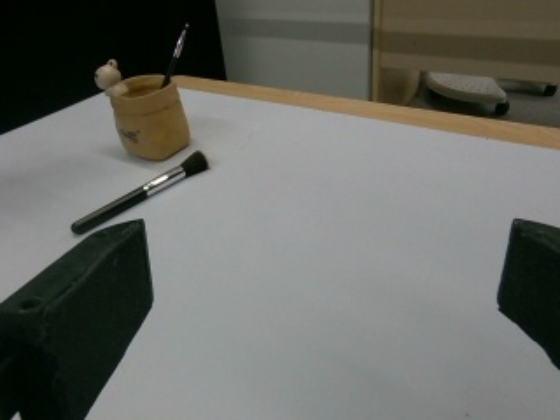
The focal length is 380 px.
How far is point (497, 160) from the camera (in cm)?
36.9
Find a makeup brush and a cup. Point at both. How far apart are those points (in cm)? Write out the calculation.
Makeup brush: at (193, 165), depth ≈ 39.8 cm
Cup: at (153, 126), depth ≈ 41.1 cm
Difference across the image ≈ 6.4 cm
Depth difference = 41.1 - 39.8 = 1.3 cm
Straight-line distance = √(difference across the image² + depth difference²) = √(6.4² + 1.3²) = 6.5 cm
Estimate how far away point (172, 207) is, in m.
0.36
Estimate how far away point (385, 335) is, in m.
0.23
